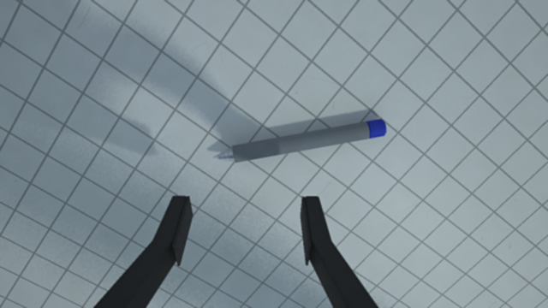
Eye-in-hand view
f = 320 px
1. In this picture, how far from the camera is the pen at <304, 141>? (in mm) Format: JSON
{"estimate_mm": 184}
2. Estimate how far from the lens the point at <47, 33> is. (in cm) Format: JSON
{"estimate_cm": 17.0}
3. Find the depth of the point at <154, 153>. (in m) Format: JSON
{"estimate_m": 0.194}
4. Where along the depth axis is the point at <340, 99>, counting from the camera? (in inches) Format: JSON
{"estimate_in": 7.4}
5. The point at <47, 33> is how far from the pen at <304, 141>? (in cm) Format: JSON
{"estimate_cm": 15.2}
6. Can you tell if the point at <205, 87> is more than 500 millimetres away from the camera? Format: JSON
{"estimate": false}
